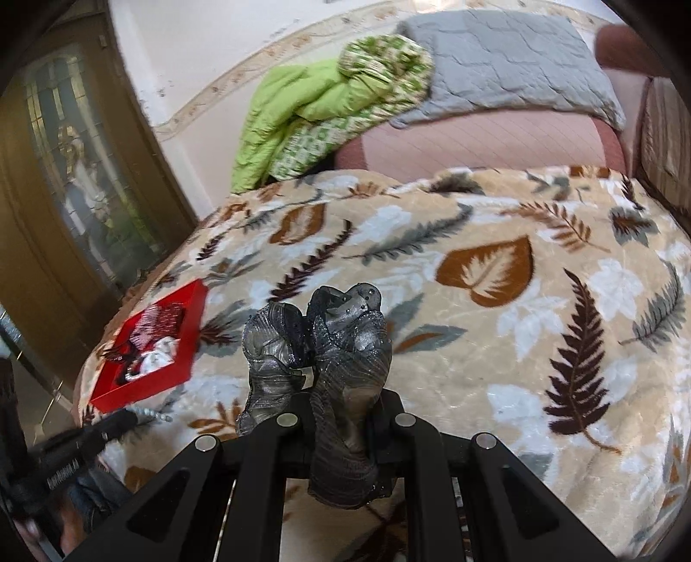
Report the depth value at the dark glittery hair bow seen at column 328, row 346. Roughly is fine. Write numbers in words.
ninety-nine millimetres
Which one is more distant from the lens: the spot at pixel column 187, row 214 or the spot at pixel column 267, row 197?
the spot at pixel column 187, row 214
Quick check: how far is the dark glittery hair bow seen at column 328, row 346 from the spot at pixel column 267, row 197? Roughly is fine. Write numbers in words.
seven hundred twenty millimetres
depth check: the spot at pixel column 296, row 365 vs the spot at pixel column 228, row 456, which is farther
the spot at pixel column 296, row 365
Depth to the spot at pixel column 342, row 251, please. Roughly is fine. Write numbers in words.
four hundred thirty millimetres
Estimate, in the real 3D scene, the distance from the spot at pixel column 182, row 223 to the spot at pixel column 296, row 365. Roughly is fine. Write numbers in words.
one thousand three hundred twenty-two millimetres
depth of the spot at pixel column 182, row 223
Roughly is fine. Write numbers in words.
one thousand one hundred five millimetres
